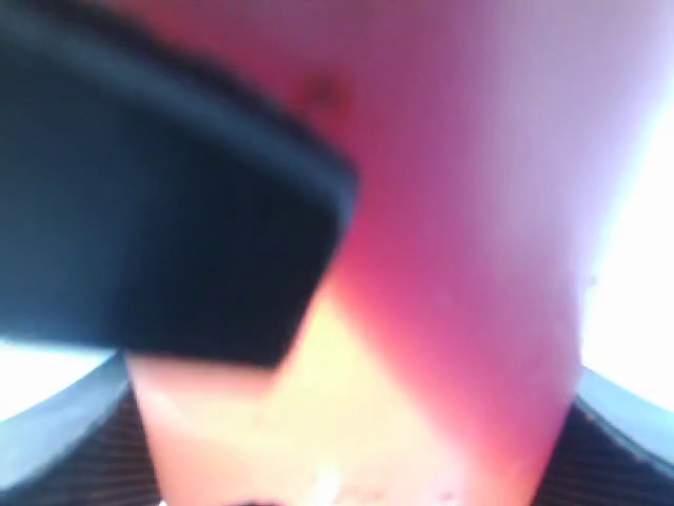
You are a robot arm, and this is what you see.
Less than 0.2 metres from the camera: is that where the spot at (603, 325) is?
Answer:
no
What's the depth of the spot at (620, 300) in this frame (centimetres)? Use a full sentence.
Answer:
The spot at (620, 300) lies at roughly 41 centimetres from the camera.
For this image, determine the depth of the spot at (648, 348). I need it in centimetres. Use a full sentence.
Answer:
The depth of the spot at (648, 348) is 40 centimetres.
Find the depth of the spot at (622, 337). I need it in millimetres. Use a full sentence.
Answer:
The spot at (622, 337) appears at a camera distance of 404 millimetres.
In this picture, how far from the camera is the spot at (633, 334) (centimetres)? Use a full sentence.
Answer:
Seen from the camera, the spot at (633, 334) lies at a depth of 40 centimetres.
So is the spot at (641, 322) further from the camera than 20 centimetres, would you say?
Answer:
yes
